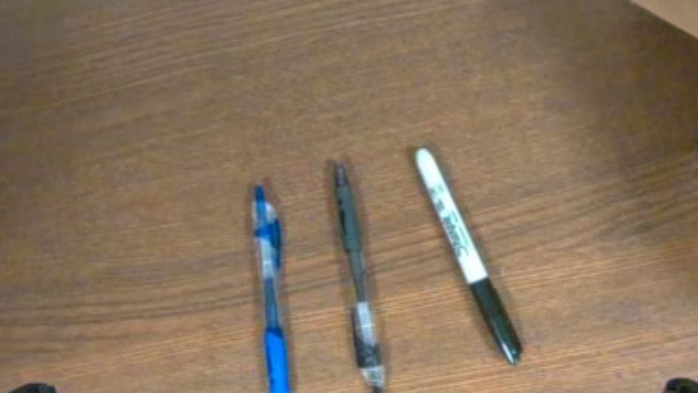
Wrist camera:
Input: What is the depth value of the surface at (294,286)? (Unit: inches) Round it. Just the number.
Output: 15
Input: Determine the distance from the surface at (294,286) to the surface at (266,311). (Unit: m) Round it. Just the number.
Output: 0.02
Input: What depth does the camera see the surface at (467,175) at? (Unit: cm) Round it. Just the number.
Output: 37
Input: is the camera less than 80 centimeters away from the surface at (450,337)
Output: yes
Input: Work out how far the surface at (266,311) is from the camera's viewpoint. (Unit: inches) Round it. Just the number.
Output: 14
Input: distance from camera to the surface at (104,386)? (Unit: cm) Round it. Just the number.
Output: 38
